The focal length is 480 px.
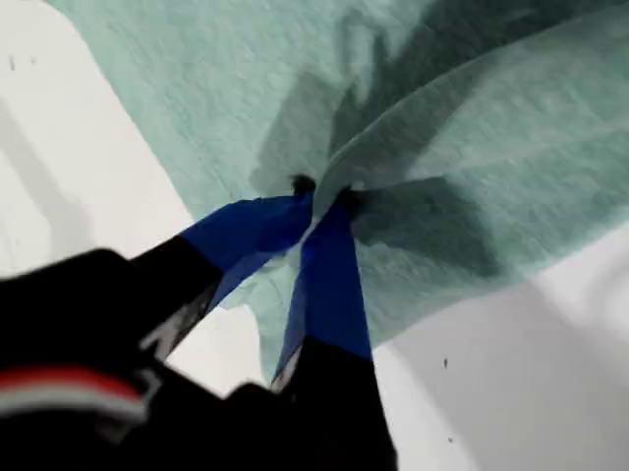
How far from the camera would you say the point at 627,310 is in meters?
0.103

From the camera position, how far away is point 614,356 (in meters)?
0.107

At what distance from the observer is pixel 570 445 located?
12.3cm

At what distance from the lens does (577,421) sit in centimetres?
11.8

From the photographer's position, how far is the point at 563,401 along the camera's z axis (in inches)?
4.64

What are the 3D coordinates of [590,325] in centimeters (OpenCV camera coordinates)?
(6.2, 2.0, 10.8)

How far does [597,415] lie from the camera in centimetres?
11.4

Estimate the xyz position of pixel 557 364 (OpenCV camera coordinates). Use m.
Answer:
(0.058, 0.031, 0.115)

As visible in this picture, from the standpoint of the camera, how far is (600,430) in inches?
4.56

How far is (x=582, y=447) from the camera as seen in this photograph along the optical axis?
121mm

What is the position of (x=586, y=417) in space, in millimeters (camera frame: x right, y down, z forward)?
(66, 44, 116)

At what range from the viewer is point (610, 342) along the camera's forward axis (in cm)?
10.6
